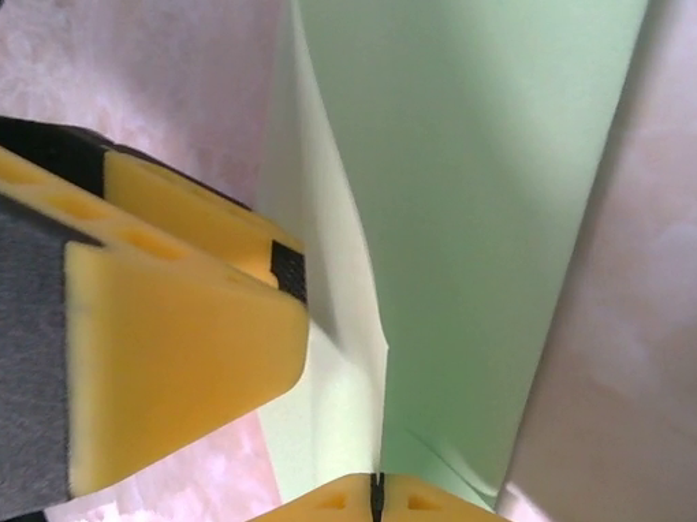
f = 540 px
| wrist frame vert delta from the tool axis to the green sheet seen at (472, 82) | 6.5 cm up |
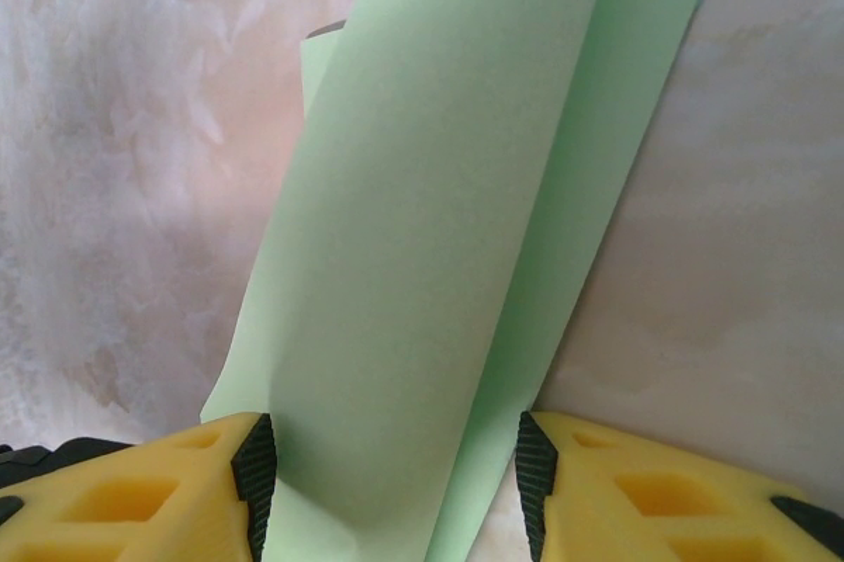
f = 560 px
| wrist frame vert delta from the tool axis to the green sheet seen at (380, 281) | 2.7 cm up |
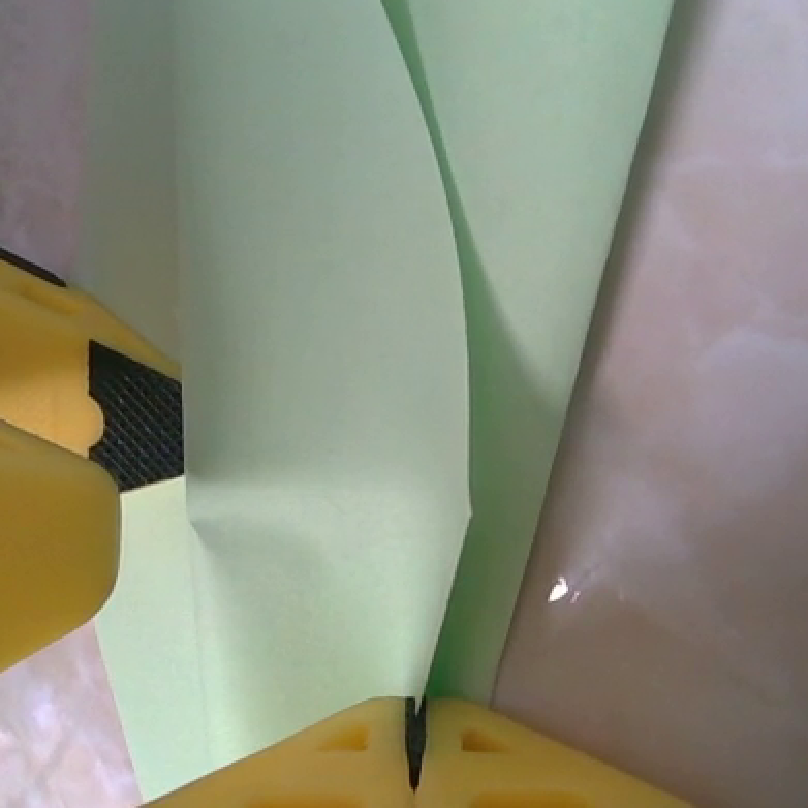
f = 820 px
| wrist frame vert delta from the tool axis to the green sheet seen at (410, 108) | 6.6 cm up |
